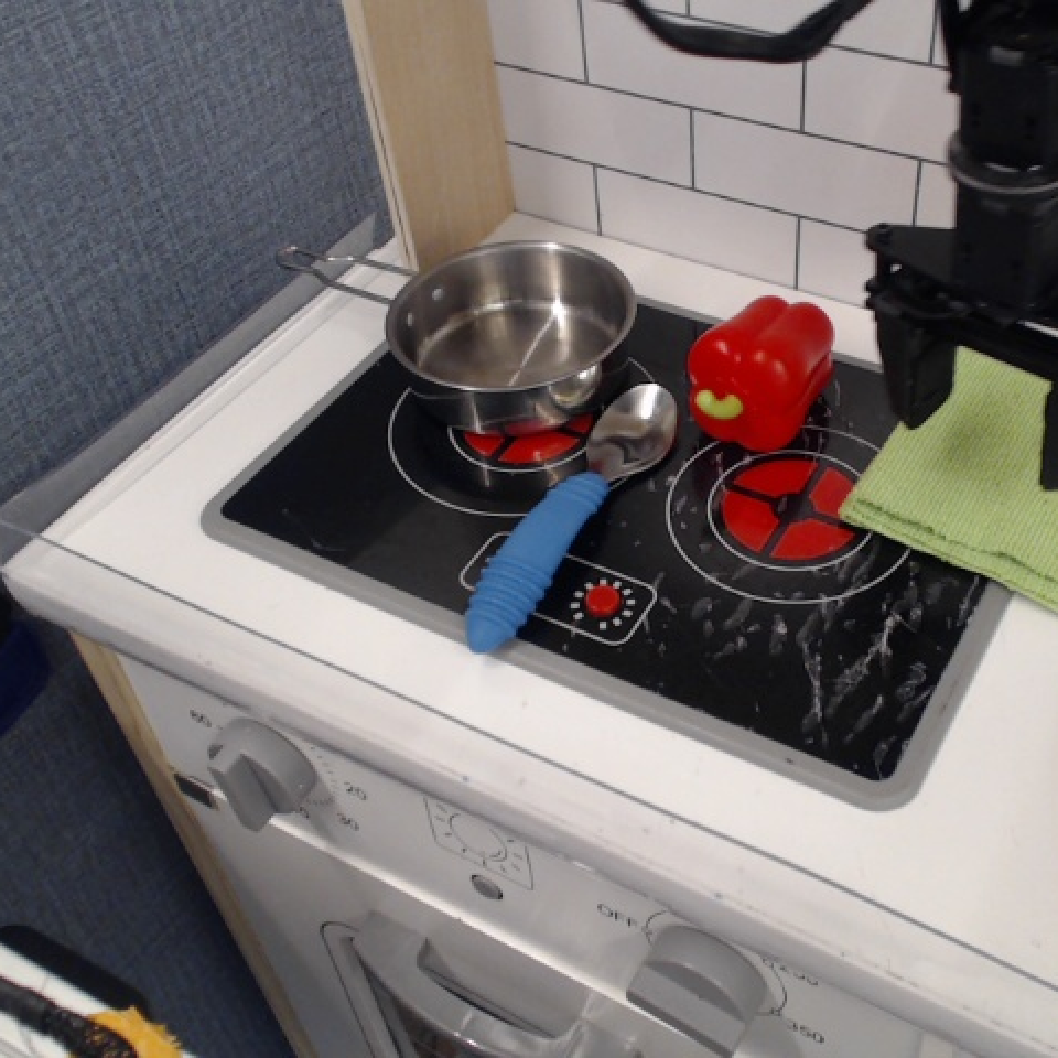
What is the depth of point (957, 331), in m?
0.432
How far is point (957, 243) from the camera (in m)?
0.400
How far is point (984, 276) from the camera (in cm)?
40.1
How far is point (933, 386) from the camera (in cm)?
46.7
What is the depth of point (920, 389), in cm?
46.0
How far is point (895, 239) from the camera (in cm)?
43.0
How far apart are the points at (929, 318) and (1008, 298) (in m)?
0.041
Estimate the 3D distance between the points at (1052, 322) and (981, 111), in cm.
6.7
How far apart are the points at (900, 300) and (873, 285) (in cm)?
1.7
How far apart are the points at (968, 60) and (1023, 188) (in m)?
0.037
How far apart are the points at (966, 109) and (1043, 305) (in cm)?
6.6
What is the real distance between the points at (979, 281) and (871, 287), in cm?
5.1
